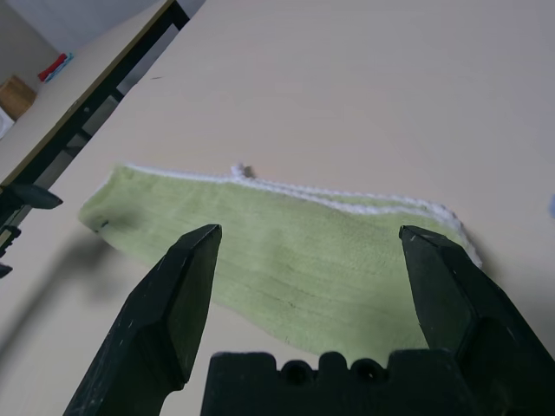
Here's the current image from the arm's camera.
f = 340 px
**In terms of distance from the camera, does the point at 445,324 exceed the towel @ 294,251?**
no

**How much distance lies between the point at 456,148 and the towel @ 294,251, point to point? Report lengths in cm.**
13.9 centimeters

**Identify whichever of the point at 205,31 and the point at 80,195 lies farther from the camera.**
the point at 205,31

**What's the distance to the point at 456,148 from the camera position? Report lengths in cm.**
24.6 centimeters

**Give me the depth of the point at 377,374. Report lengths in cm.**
6.3 centimeters

